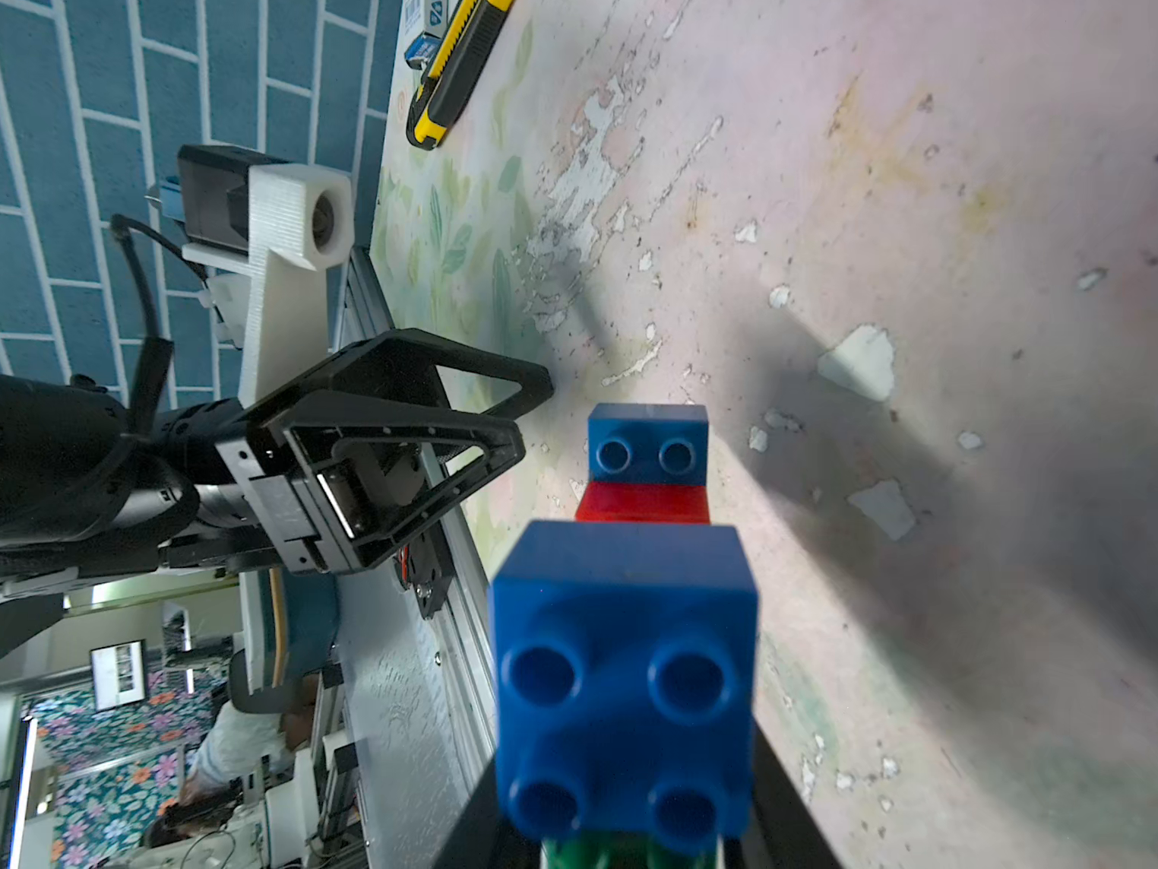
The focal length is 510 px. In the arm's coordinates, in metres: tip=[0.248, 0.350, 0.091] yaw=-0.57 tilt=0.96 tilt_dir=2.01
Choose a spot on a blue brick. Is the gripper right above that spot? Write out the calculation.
Blue brick: pixel (624, 607)
Where the gripper would land: (832, 620)
Gap right in the picture ~ 0.025 m, after correcting for the viewing angle (in raw pixels, the point is left of the landing spot)
Gap up in the picture ~ 0.030 m
Picture right, in the arm's axes = (cos(yaw), sin(yaw)) = (cos(-0.57), sin(-0.57)) = (0.842, -0.540)
Picture up, in the arm's axes = (-sin(yaw), cos(yaw)) = (0.540, 0.842)
Move = gap right * picture right + gap up * picture up = 0.025 * (0.842, -0.540) + 0.030 * (0.540, 0.842) = (0.037, 0.012) m
Target = tip + move = (0.248, 0.350) + (0.037, 0.012) = (0.285, 0.362) m
Distance to move = sqrt(0.037**2 + 0.012**2) = 0.039 m
Lined up (within 0.02 m)? 0.039 >= 0.02, so no
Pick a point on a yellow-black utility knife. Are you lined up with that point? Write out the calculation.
Yellow-black utility knife: pixel (452, 75)
Where the gripper would land: (832, 620)
Gap right in the picture ~ -0.224 m
Gap up in the picture ~ 0.239 m
Picture right, in the arm's axes = (cos(yaw), sin(yaw)) = (cos(-0.57), sin(-0.57)) = (0.842, -0.540)
Picture up, in the arm's axes = (-sin(yaw), cos(yaw)) = (0.540, 0.842)
Move = gap right * picture right + gap up * picture up = -0.224 * (0.842, -0.540) + 0.239 * (0.540, 0.842) = (-0.060, 0.322) m
Target = tip + move = (0.248, 0.350) + (-0.060, 0.322) = (0.188, 0.672) m
Distance to move = sqrt((-0.060)**2 + 0.322**2) = 0.328 m
Lined up (within 0.02 m)? 0.328 >= 0.02, so no
